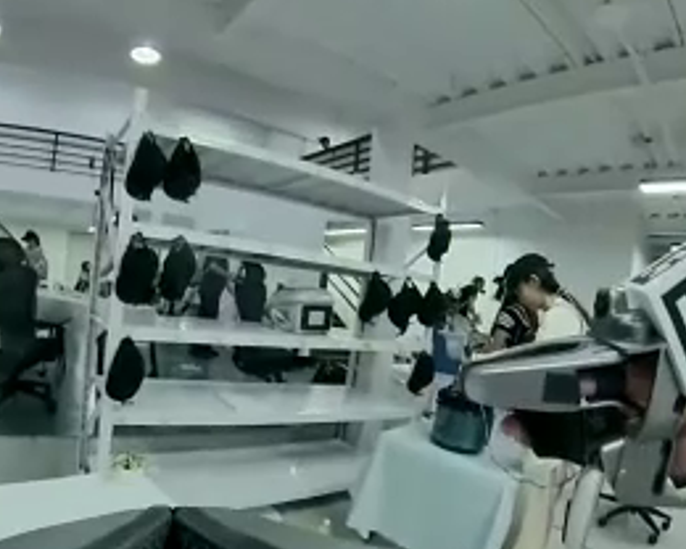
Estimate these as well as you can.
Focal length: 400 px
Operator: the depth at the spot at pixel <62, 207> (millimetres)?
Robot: approximately 4723 millimetres
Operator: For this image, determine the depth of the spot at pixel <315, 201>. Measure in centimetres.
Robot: approximately 273 centimetres
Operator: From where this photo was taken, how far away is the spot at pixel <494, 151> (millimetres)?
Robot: approximately 4487 millimetres
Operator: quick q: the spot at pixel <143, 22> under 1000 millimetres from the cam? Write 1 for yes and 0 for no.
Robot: 0
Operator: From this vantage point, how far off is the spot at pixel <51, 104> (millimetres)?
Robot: approximately 4502 millimetres
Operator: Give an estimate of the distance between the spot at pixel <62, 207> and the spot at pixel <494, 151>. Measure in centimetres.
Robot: approximately 556 centimetres
